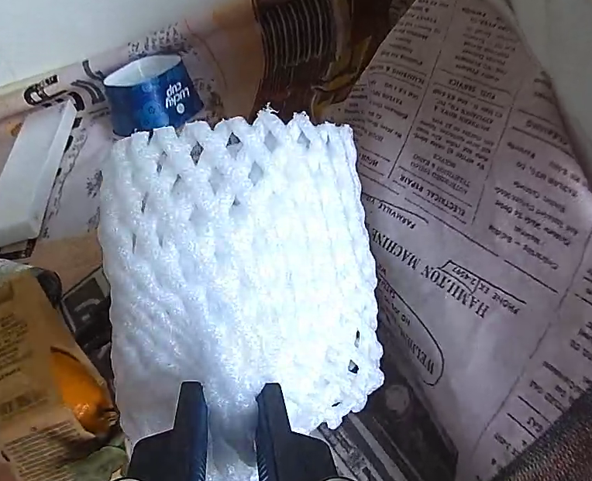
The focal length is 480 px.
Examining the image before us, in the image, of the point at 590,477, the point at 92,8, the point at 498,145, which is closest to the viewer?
the point at 590,477

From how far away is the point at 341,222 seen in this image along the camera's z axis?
139 millimetres

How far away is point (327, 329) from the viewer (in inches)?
5.19

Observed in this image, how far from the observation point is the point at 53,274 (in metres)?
0.255

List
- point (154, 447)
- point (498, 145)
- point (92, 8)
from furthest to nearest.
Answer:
point (92, 8), point (498, 145), point (154, 447)

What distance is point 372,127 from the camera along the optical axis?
0.716 ft

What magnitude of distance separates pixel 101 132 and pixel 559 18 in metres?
0.337

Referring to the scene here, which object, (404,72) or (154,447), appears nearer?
(154,447)

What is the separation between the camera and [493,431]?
0.474 ft

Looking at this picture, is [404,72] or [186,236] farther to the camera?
[404,72]

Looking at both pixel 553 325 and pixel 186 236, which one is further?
pixel 553 325

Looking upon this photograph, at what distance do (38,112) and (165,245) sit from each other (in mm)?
348

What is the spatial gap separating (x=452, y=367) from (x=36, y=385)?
0.160 metres

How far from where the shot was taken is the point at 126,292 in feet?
0.388

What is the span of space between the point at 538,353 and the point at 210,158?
122 mm

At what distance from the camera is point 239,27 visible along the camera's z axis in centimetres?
34.3

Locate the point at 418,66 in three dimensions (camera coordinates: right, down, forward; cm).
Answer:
(5.8, -7.9, 20.4)

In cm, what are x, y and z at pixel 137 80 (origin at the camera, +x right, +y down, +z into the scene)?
(-10.8, -11.5, 31.1)

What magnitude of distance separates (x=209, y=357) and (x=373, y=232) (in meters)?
0.108

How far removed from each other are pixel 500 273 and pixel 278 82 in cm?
24.9

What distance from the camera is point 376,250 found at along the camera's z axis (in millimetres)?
200

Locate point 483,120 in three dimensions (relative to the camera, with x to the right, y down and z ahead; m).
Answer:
(0.075, -0.048, 0.176)

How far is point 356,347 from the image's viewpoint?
0.462ft
